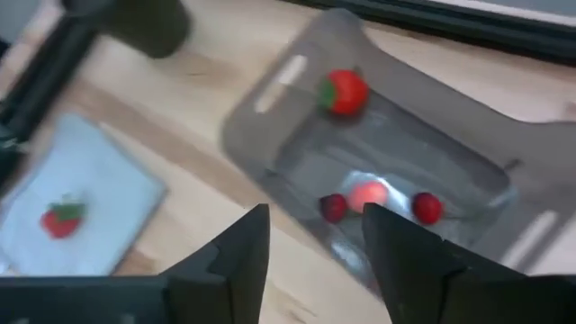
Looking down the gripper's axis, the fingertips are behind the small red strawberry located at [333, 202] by 12.4 centimetres.
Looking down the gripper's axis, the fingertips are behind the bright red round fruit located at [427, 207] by 9.0 centimetres.
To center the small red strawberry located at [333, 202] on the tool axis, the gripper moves 2.7 centimetres right and 6.2 centimetres down.
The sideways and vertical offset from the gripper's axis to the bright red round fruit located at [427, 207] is 8.9 centimetres right and 4.8 centimetres down.
